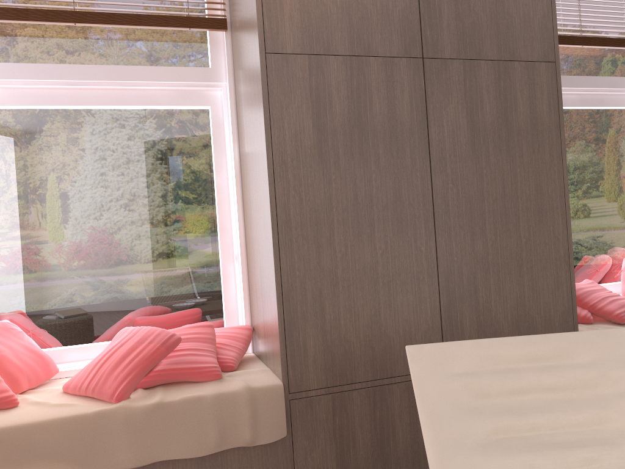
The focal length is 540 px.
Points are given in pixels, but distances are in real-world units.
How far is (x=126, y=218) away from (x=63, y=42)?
33.6 inches

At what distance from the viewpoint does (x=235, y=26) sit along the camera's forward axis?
2534 mm

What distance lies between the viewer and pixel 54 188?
8.27ft

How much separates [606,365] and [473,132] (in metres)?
1.18

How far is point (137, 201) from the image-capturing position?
2.63 meters

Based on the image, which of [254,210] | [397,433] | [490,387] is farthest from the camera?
[254,210]

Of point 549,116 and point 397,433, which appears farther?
point 549,116

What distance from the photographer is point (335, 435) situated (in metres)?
2.14

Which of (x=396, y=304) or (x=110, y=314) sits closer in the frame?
(x=396, y=304)

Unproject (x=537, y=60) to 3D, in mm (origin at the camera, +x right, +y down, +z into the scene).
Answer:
(1020, -790, 2455)

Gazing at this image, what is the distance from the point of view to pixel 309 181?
213cm

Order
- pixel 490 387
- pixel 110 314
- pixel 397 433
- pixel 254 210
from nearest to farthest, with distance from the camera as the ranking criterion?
pixel 490 387
pixel 397 433
pixel 254 210
pixel 110 314

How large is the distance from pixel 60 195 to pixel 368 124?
1469 millimetres

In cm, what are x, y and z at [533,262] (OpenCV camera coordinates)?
(99, 12, 243)

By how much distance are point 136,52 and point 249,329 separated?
1.42 metres

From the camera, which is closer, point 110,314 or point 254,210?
point 254,210

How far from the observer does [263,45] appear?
2088 millimetres

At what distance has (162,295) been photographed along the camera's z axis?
2.65 metres

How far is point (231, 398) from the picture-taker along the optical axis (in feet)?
6.58

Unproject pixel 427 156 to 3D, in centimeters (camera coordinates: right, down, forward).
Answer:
(49, -33, 228)

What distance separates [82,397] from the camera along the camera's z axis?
2042 millimetres

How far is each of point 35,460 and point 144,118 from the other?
1.57 metres

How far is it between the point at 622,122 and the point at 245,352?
9.30 ft
